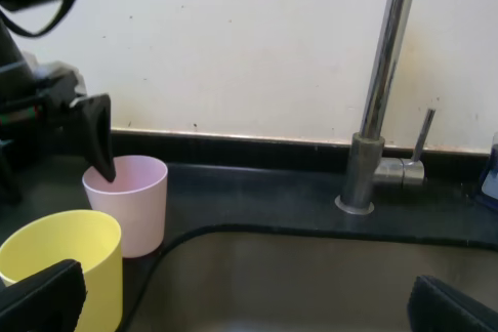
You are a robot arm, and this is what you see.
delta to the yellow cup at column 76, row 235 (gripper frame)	Left by 0.136 metres / down by 0.094 metres / forward by 0.134 metres.
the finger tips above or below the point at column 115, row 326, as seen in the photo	Above.
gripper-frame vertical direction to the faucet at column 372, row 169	Down.
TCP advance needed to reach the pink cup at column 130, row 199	0.170 metres.
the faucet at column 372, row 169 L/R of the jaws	Right.
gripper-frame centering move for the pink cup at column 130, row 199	Left by 0.103 metres / down by 0.084 metres.
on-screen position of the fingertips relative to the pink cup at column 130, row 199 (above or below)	Below.
